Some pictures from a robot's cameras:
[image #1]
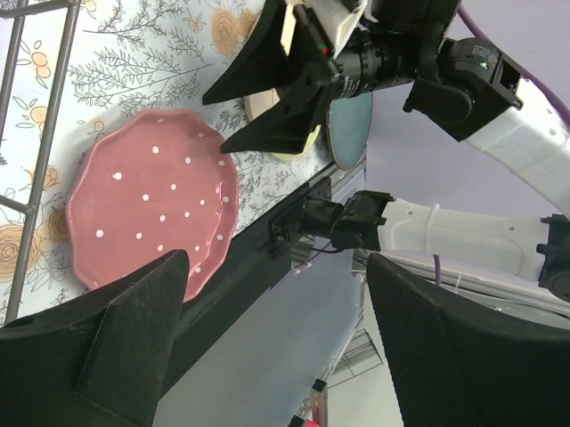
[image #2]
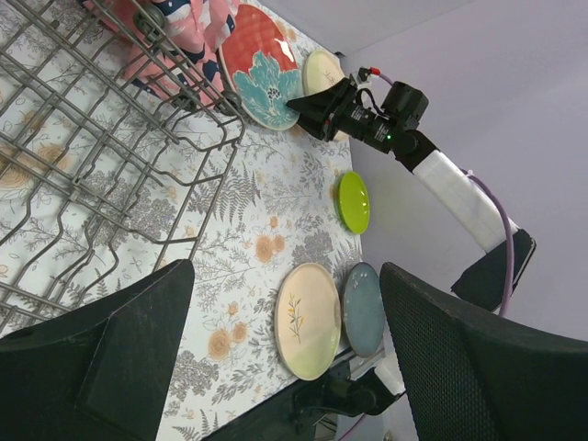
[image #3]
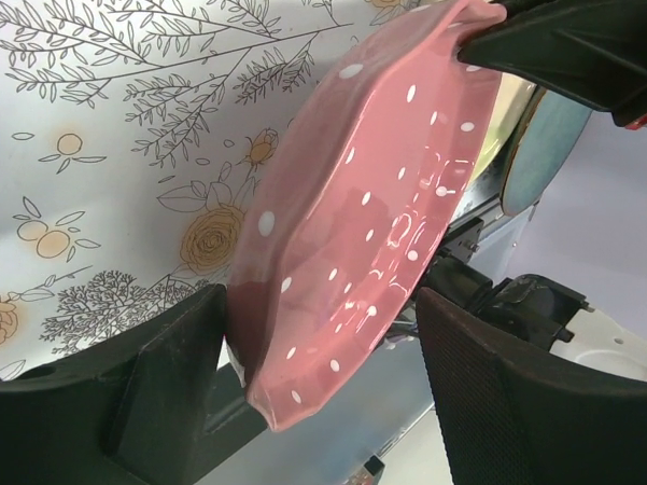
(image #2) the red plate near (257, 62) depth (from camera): 63.5 cm.
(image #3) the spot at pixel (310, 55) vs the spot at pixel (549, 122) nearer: The spot at pixel (310, 55).
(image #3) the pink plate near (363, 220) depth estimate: 18.6 cm.
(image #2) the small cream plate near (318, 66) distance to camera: 81.6 cm.
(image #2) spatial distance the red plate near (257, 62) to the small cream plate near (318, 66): 23.1 cm.
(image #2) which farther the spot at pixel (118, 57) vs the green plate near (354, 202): The green plate near (354, 202).
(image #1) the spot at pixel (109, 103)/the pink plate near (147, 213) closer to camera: The spot at pixel (109, 103).
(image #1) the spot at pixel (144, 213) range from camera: 32.2 cm.
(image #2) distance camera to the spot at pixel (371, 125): 64.0 cm.
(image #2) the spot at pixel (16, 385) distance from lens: 5.5 cm.
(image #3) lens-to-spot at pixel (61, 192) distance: 16.0 cm.
